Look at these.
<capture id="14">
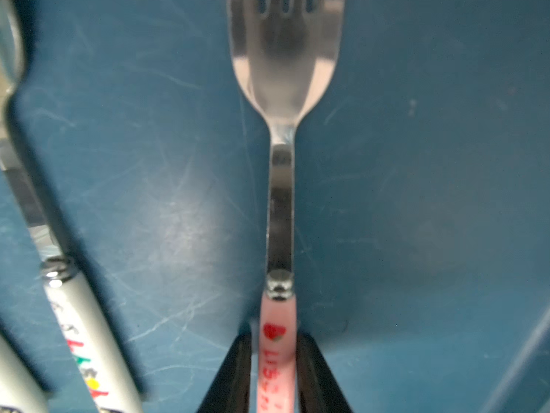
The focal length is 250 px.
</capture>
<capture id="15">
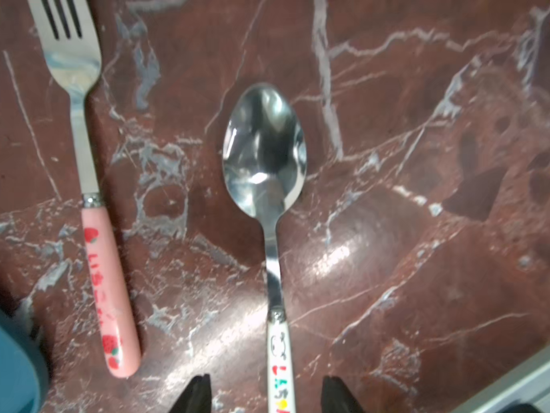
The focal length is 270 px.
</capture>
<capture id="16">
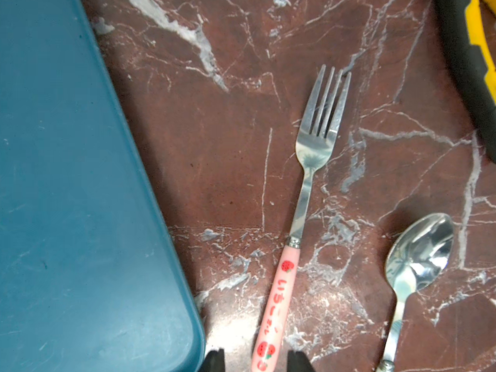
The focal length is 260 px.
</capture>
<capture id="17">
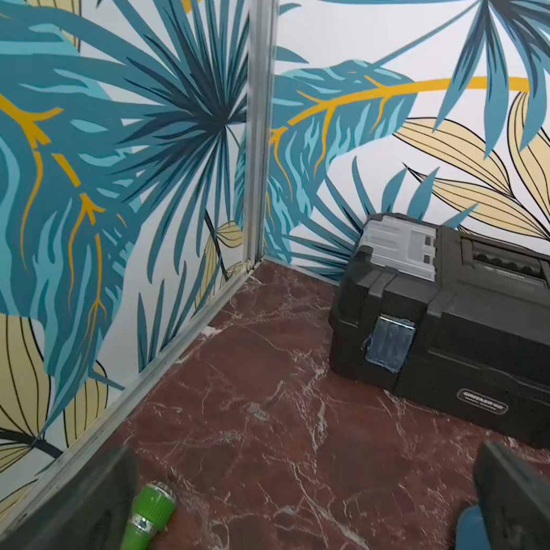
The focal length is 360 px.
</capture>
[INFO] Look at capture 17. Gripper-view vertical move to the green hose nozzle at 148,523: down
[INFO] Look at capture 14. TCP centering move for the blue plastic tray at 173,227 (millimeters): left by 31 / up by 49
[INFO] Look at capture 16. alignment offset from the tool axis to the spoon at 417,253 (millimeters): right by 96 / up by 1
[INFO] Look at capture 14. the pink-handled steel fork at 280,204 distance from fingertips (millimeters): 59
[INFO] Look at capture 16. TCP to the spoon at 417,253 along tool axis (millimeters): 68
